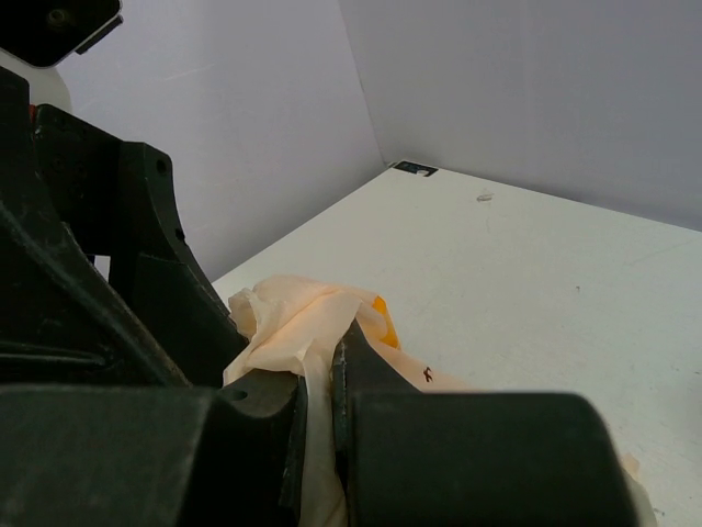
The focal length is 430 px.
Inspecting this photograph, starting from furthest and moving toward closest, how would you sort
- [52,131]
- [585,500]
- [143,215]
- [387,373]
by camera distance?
[143,215] > [52,131] > [387,373] > [585,500]

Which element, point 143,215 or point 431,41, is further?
point 431,41

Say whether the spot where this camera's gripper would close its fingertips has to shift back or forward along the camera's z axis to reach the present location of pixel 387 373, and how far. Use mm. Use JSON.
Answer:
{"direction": "back", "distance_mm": 60}

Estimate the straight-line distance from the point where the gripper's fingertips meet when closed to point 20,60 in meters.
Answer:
0.146

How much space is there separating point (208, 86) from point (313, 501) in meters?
0.763

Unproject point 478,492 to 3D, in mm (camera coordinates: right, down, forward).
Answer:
(9, 16, 30)

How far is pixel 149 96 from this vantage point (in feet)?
2.207

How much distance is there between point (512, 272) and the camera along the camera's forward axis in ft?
1.917

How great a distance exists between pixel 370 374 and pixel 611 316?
49.1 cm

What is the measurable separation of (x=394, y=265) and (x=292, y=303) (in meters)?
0.544

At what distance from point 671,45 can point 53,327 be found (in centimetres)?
61.7

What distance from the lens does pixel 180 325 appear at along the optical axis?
167mm

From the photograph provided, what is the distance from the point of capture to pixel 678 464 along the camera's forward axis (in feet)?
1.147

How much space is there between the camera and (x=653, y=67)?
0.493m

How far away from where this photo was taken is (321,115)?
868 mm

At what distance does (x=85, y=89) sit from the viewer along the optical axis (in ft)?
2.036

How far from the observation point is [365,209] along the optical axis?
32.97 inches

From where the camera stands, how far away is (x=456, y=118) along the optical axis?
76.5 cm

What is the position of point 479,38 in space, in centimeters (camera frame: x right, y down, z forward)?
(19.3, -34.6, 63.9)

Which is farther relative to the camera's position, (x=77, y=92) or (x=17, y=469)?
(x=77, y=92)

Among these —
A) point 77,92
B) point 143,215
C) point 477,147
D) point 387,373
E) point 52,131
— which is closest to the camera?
point 387,373

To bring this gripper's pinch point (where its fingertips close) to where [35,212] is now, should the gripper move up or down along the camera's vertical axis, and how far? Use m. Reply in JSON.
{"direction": "up", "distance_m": 0.032}

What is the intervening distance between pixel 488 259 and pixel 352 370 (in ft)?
1.857

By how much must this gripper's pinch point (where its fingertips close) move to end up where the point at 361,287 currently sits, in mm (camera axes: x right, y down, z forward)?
(21, 10, 508)

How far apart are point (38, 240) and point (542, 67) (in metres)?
0.656

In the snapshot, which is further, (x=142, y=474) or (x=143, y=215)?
(x=143, y=215)

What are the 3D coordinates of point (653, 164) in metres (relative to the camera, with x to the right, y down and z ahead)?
(0.394, -0.138, 0.555)
